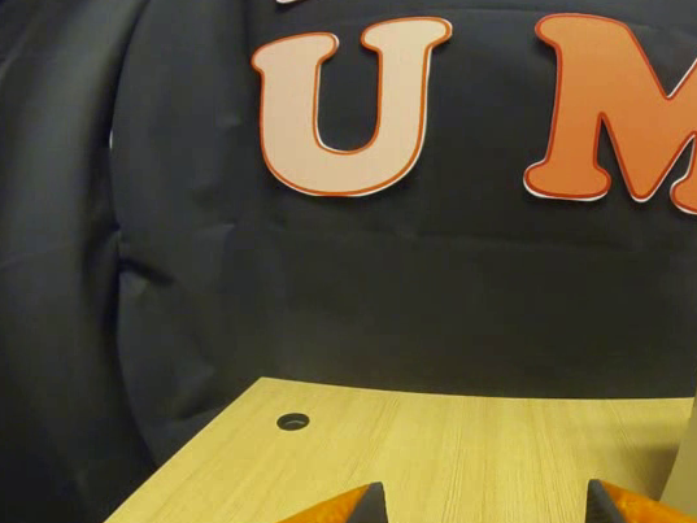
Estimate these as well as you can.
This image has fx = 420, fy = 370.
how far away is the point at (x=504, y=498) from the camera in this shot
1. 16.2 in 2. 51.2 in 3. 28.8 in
1
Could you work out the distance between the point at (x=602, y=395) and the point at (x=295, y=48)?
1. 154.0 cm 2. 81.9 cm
2
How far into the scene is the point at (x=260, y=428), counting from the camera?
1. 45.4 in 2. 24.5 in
2
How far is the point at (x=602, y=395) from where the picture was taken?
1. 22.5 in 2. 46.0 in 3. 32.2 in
1
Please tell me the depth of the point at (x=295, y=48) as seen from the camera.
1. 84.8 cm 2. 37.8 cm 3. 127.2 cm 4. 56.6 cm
4
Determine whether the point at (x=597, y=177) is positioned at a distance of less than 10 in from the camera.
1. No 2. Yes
1
